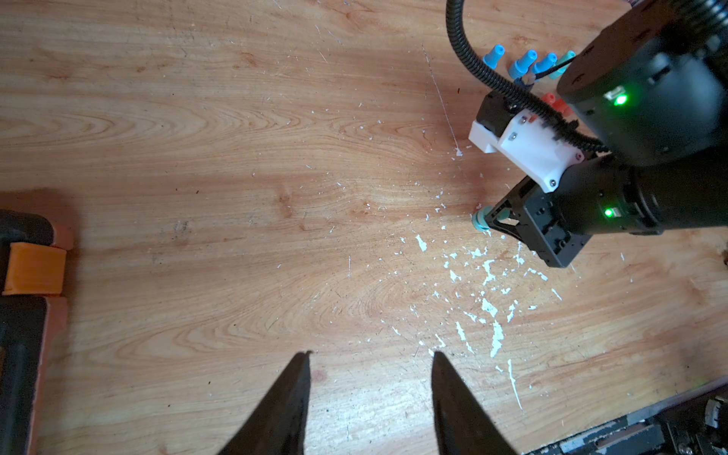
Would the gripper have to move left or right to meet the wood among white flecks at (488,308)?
Right.
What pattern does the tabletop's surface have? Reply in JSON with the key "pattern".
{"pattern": "wood grain"}
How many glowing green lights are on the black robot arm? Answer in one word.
Two
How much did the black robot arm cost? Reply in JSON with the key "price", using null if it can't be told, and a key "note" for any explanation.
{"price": null, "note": "The photo doesn't show what the arm cost."}
